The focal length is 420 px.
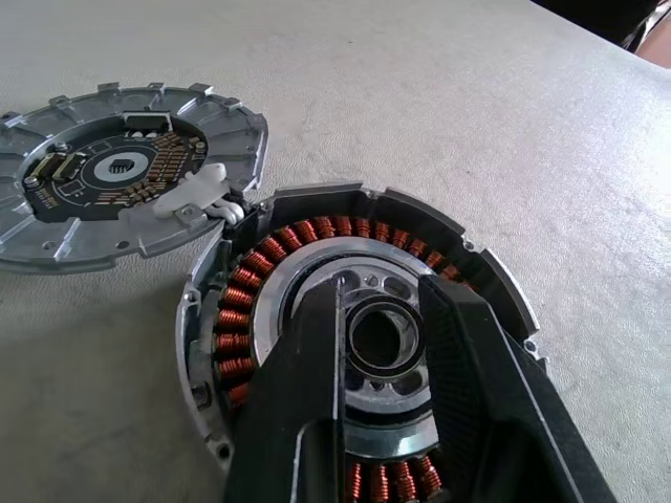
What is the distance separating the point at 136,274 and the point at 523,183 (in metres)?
0.185

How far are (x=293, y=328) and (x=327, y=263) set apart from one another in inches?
1.72

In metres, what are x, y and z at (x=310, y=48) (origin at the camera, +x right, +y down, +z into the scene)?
(-0.014, -0.117, 0.236)

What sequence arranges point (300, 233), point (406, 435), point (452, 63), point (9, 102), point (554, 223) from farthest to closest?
point (452, 63) > point (554, 223) > point (9, 102) > point (300, 233) > point (406, 435)

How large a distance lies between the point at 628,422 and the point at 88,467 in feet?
0.554

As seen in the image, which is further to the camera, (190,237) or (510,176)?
(510,176)

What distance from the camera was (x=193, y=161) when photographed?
0.437ft

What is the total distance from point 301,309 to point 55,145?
0.111 meters

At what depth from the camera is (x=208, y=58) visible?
0.203 m

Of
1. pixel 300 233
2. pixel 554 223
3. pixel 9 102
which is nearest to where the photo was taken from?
pixel 300 233

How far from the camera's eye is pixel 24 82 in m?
0.162

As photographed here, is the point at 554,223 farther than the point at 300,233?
Yes

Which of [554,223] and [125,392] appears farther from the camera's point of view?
[554,223]

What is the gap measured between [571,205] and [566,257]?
4.1 centimetres

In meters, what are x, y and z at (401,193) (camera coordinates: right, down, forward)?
(0.022, -0.020, 0.138)

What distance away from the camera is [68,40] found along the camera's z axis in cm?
18.3

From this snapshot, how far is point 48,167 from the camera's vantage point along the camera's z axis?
12.6 cm

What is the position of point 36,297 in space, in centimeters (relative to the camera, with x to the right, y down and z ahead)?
(-8.5, 1.3, 11.5)

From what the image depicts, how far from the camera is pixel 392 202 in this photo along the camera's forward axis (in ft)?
0.449

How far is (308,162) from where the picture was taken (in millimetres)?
178

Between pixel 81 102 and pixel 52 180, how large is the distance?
0.142ft

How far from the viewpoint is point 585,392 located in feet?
0.481

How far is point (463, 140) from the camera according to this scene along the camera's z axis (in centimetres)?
22.3
